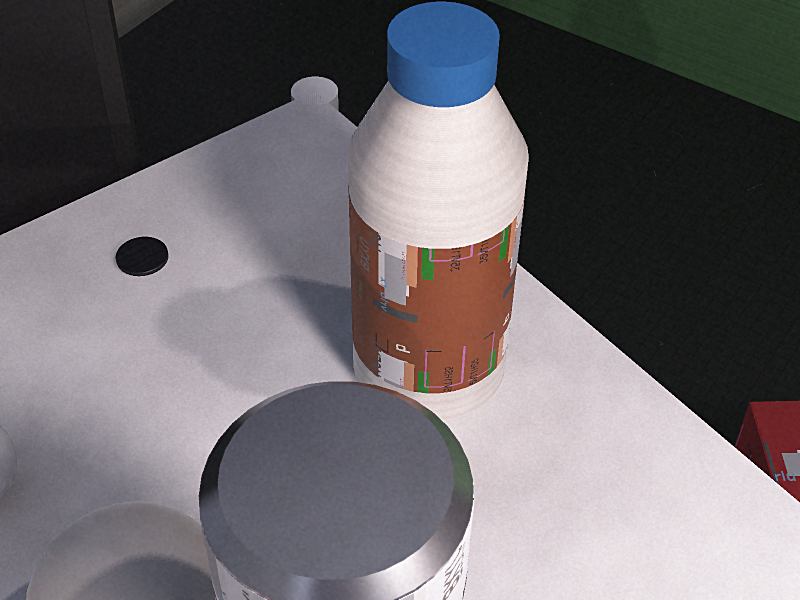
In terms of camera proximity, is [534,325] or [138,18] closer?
[534,325]

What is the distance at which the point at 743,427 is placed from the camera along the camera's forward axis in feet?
2.131

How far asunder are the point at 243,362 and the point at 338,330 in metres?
0.036

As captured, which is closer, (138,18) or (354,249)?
(354,249)

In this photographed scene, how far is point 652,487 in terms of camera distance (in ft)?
1.308

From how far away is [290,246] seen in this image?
1.545ft

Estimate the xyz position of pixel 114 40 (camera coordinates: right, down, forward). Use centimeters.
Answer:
(-11.2, -10.2, 49.2)

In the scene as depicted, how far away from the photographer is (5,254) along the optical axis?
0.467 m

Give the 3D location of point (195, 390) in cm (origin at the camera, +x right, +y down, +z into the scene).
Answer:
(-6.9, 3.1, 42.3)

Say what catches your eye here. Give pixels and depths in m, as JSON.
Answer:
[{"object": "coin", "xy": [142, 256], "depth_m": 0.464}]

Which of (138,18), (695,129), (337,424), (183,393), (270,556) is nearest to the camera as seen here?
(270,556)

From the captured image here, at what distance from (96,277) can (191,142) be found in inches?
22.54

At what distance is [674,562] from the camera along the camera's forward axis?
38.0 centimetres

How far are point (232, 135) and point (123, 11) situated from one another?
2.641 ft

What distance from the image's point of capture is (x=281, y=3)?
45.32 inches

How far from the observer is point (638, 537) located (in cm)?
38.6

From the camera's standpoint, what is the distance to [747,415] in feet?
2.108

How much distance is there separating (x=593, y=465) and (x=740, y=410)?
1.513 ft
